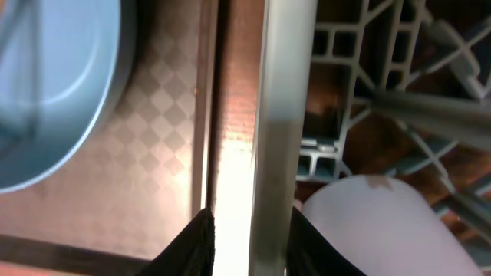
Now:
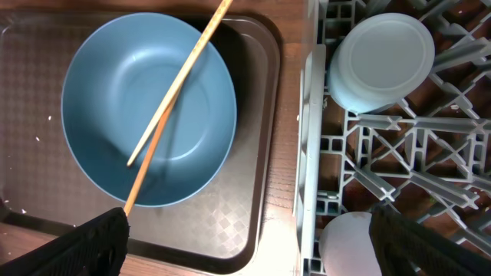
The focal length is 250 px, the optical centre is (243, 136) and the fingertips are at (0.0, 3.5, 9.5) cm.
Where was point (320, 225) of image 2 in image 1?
[298, 193]
